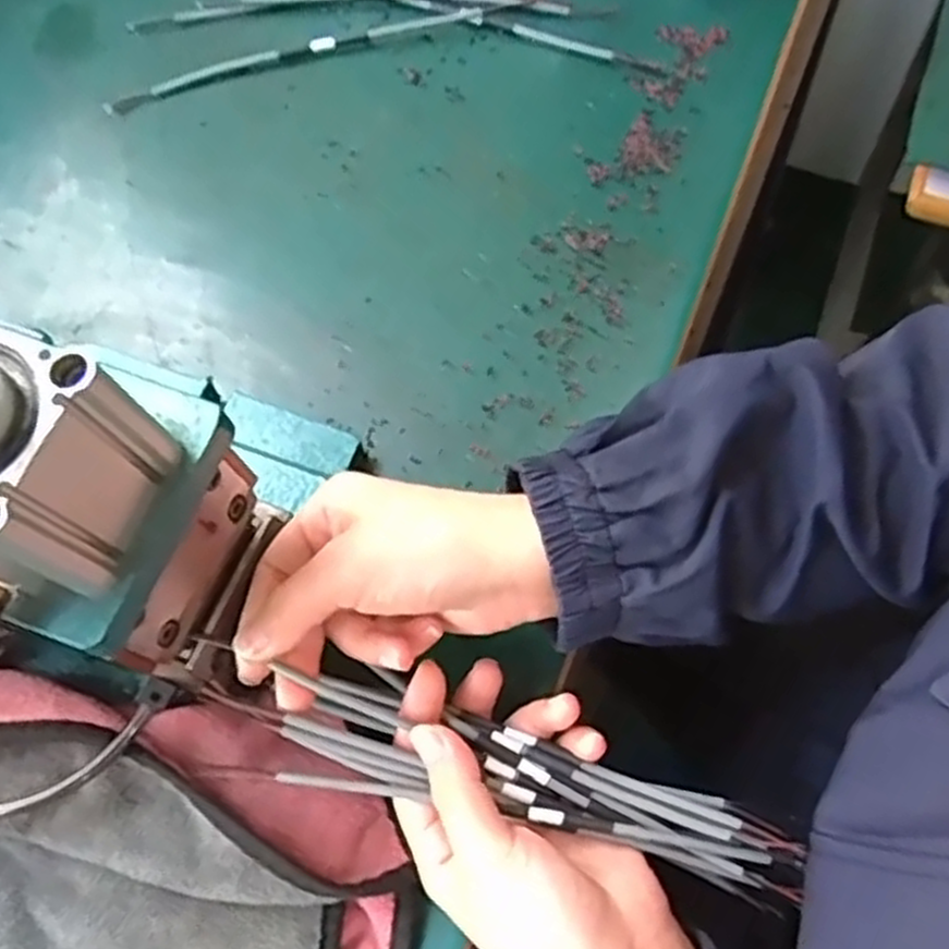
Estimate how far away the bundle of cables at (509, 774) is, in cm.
34.3
